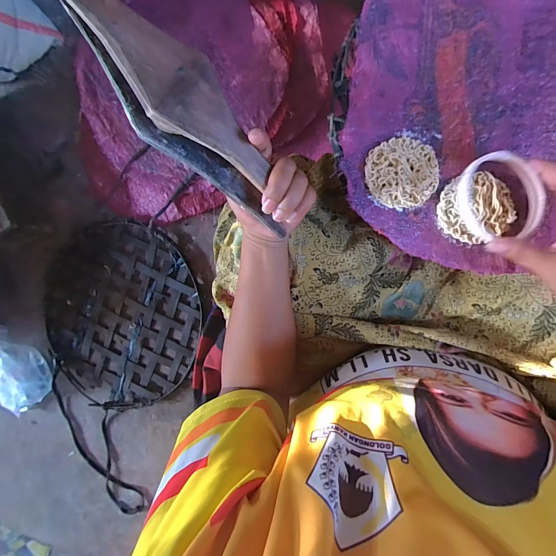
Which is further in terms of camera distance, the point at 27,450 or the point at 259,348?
the point at 27,450

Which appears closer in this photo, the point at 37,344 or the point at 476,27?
the point at 476,27

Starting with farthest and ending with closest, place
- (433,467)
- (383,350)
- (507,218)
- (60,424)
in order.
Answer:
(60,424) → (383,350) → (507,218) → (433,467)

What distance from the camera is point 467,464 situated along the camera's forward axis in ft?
0.720

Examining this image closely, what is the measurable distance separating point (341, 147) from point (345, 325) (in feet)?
0.694

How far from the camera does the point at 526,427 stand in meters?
0.238

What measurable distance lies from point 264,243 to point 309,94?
353mm

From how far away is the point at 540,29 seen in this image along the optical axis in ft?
1.055

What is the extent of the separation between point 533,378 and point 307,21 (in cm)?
63.2

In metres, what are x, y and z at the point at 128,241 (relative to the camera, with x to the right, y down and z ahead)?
(-0.302, -0.073, 0.624)

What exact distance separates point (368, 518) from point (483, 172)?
1.126 ft

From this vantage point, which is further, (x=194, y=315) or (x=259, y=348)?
(x=194, y=315)

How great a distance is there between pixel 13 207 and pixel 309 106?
56.8cm

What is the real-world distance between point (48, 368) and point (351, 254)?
26.81 inches

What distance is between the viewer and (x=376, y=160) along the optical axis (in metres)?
0.349

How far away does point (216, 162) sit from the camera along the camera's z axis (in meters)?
0.291

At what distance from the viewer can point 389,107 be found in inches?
13.80

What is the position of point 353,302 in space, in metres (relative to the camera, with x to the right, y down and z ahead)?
(0.095, 0.031, 0.389)

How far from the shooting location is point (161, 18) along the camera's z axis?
0.561 m

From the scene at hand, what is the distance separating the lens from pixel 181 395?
63.6 cm

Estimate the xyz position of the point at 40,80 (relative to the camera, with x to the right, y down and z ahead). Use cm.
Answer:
(-46.9, -39.0, 61.2)

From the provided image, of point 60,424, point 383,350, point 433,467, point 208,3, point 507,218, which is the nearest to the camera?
point 433,467

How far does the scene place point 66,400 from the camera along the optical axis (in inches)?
25.77
